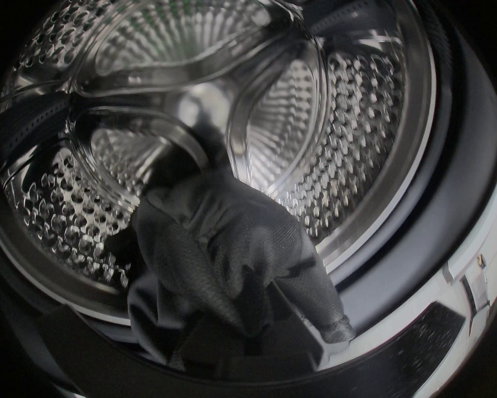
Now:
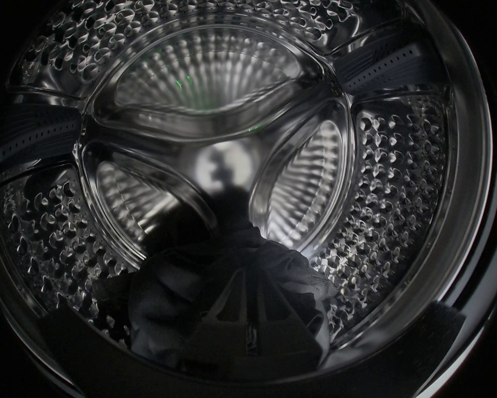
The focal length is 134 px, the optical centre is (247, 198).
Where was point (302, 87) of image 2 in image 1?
[271, 32]
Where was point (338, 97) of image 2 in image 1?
[308, 39]
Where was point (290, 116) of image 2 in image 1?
[261, 58]
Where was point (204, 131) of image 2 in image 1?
[182, 78]
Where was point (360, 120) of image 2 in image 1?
[330, 60]
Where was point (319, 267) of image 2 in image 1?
[299, 194]
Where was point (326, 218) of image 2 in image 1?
[302, 150]
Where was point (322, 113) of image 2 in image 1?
[291, 53]
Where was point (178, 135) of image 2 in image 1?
[160, 86]
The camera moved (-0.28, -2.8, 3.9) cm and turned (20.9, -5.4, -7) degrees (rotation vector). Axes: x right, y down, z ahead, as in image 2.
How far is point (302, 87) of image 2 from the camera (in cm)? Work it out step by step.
Match in image 1: (271, 32)
Lens distortion: too large to triangulate
Depth by eye ≈ 15.9 cm
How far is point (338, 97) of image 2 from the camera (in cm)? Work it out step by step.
Match in image 1: (308, 39)
Lens distortion: too large to triangulate
Depth by eye ≈ 17.6 cm
